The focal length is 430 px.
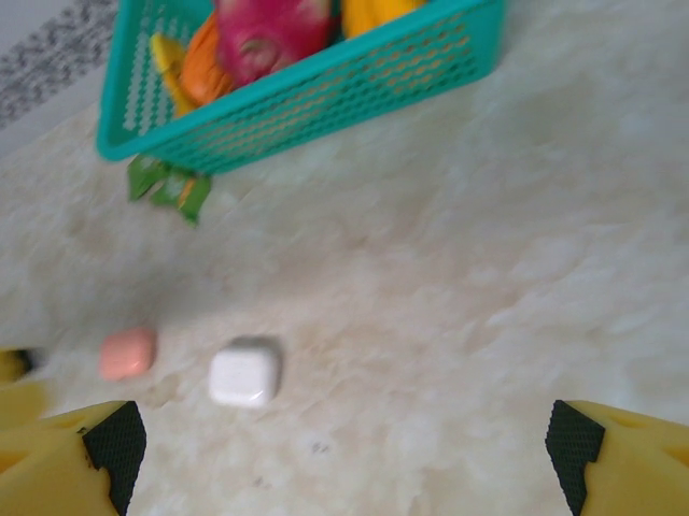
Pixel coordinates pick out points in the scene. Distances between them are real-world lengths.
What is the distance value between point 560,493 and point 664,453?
195mm

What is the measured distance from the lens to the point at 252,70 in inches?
13.23

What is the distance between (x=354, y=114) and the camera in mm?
349

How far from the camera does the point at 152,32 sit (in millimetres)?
417

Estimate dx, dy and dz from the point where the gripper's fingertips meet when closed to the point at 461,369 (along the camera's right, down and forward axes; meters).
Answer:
(0.073, 0.033, 0.175)

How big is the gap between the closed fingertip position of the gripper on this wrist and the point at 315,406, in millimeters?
223

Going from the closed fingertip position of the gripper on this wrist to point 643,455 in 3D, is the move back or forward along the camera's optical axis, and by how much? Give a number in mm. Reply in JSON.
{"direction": "back", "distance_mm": 28}

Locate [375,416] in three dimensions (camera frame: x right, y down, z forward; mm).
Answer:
(20, 103, 283)

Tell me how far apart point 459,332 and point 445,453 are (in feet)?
0.24

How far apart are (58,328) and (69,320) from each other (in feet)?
0.06

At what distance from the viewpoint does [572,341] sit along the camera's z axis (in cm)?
24.6

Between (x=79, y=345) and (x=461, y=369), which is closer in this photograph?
(x=461, y=369)

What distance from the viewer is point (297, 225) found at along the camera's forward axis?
0.36m

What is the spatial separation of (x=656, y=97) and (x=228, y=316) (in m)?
0.35

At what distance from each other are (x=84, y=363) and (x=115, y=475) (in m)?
0.42

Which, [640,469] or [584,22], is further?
[584,22]

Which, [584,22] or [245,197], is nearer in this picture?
[584,22]

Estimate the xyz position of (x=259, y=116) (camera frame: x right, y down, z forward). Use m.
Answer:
(-0.065, -0.112, 0.325)

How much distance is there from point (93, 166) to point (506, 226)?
1.699 feet

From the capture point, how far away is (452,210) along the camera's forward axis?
1.000 ft

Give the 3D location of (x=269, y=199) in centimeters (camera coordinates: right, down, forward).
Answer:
(-6.9, -5.8, 38.7)

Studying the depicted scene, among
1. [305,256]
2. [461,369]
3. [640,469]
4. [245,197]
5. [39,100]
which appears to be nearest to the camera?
[640,469]

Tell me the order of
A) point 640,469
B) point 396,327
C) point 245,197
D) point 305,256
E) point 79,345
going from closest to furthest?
point 640,469 → point 396,327 → point 305,256 → point 245,197 → point 79,345

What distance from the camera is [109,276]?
45.8 cm

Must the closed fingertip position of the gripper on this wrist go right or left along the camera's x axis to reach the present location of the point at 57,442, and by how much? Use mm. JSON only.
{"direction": "left", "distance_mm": 49}

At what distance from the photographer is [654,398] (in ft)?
0.72

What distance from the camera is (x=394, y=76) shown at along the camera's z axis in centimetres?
30.3
